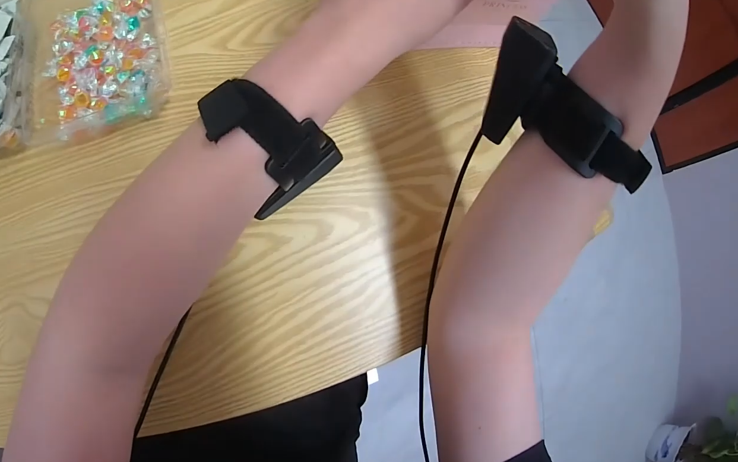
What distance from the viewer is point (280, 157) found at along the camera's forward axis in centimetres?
16.8

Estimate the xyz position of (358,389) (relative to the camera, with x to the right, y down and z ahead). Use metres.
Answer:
(-0.004, 0.203, 0.441)

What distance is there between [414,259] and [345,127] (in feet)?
0.401

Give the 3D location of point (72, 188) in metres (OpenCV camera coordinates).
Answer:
(-0.234, -0.029, 0.221)

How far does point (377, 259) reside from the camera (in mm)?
294

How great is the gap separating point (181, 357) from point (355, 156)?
0.212 m

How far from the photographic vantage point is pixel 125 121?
0.238 meters

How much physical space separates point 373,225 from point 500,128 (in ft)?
0.432

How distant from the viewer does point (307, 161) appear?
183mm

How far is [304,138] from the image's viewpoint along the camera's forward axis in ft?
0.563

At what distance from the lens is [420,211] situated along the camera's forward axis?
0.306 metres

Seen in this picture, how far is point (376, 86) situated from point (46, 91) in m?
0.308

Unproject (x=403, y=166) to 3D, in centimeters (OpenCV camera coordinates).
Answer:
(2.9, -5.3, 30.4)

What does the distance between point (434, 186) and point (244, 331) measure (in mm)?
193

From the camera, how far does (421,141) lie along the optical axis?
0.310 metres

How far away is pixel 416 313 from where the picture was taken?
0.989ft

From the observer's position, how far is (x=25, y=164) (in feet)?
0.667
